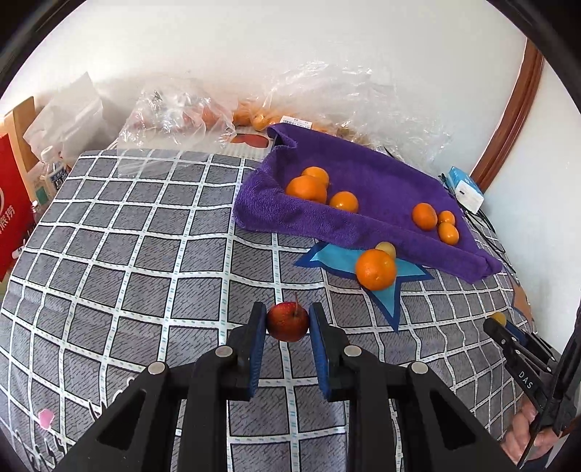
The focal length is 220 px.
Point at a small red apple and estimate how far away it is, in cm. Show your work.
Location: (288, 320)
Endpoints: (281, 302), (294, 342)
Size in the image = √((294 - 281)² + (342 - 302)²) = 42 px
Real size ≈ 2.3 cm
Depth = focal length × real size / size in the image = 220 × 2.3 / 42 = 12.0 cm
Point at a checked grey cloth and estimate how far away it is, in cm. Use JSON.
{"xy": [145, 236], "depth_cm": 17.2}
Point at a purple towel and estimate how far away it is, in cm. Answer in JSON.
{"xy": [381, 189], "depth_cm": 32.1}
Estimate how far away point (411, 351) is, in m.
0.163
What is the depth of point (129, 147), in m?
0.221
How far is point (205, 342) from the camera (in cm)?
13.3
